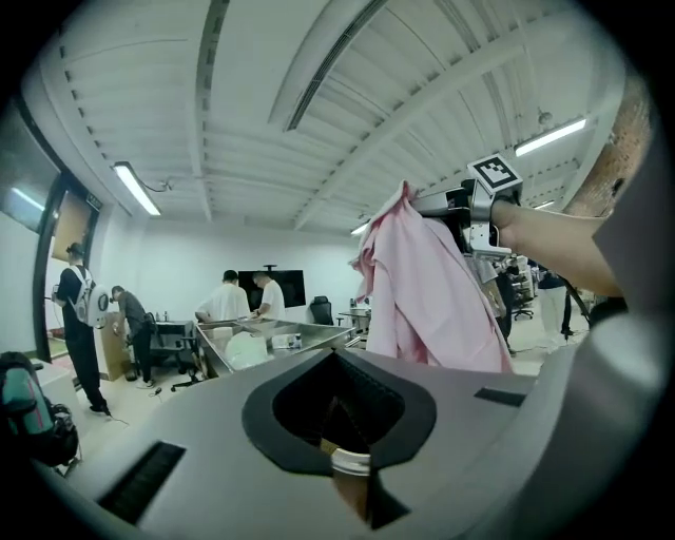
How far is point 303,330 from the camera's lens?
768 millimetres

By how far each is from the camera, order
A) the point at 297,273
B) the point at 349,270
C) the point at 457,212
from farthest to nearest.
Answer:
the point at 349,270 → the point at 297,273 → the point at 457,212

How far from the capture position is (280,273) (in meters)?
2.96

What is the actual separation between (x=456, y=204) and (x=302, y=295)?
308.9 centimetres

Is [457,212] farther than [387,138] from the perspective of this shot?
No

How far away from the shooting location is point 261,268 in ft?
10.12

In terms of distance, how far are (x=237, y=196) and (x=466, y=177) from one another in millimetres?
3934

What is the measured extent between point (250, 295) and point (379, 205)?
3.09 m

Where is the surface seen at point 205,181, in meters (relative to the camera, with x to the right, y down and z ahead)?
(-1.805, -1.189, 1.718)

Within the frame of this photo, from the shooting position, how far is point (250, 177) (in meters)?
2.02

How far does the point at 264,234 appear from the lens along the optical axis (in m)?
3.29

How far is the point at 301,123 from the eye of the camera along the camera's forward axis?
132.9 cm

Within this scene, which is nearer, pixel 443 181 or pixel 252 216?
pixel 443 181

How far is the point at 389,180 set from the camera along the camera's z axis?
2430 mm

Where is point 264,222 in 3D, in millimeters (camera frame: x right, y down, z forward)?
(-1555, -996, 3330)

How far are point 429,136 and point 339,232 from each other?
3157 millimetres

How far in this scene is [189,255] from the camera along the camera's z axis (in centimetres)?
238.9
